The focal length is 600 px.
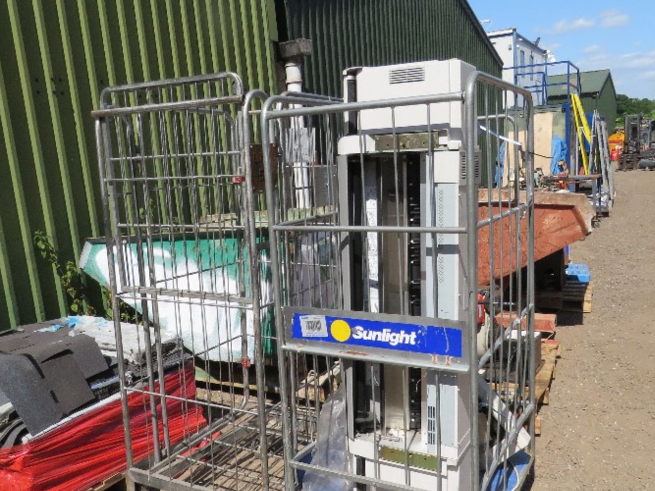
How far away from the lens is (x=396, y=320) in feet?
8.66

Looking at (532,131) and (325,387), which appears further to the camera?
(325,387)

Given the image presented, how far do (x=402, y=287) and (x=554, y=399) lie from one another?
300 centimetres

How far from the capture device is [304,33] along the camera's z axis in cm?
889

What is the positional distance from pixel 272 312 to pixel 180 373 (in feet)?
2.49

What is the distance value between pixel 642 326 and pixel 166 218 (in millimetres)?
5453

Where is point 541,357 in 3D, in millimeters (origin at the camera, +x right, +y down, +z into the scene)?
(1923, 1013, 5361)

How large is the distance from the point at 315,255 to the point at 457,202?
1456 millimetres

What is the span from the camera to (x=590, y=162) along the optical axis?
16712 millimetres

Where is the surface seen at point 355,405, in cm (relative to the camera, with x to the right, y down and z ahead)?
(14, 83, 309)

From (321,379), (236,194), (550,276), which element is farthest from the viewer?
(550,276)

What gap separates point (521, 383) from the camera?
385 cm

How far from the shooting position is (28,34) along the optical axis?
5.06 m

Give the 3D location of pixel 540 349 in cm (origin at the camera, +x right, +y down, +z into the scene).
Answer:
(194, 96, 546)

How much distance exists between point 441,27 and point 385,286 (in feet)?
43.5

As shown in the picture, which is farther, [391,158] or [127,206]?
[127,206]

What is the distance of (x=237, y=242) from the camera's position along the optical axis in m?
3.69

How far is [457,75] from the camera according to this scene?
2736mm

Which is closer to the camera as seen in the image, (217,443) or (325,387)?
(217,443)

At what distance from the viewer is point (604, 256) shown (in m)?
10.9

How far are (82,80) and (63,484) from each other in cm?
366

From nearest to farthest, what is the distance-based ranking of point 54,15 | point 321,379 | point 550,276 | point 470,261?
point 470,261 → point 321,379 → point 54,15 → point 550,276

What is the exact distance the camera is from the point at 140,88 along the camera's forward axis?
352 centimetres
